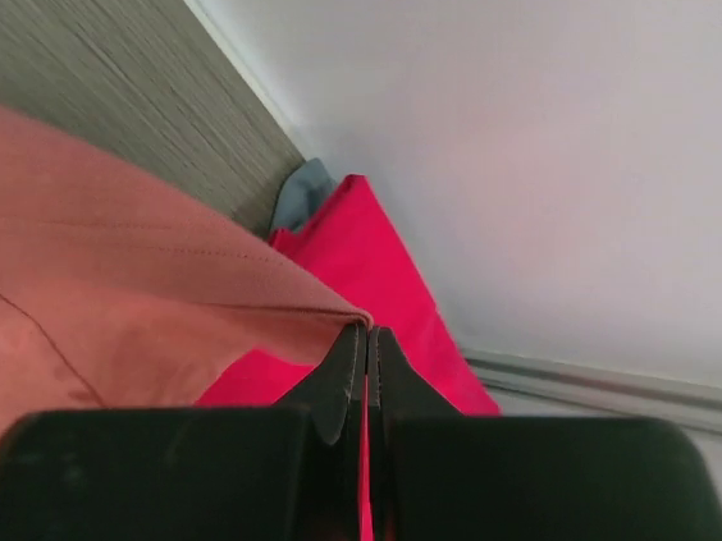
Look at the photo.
Q: What is the direct line distance between the spot at <521, 160> and the spot at <382, 238>, in m?
A: Just about 0.089 m.
Q: Guess how far the spot at <515, 173> is from the lens. Measure in m.
A: I'd estimate 0.285 m.
Q: Quick check: how far is the spot at <682, 216> from the spot at <97, 124>, in m?
A: ~0.296 m
Q: How far does the camera sit from the spot at <44, 0>, in m?
A: Close to 0.226 m.
Q: Is the spot at <97, 124> further back in the scene than the spot at <260, 218>?
A: No
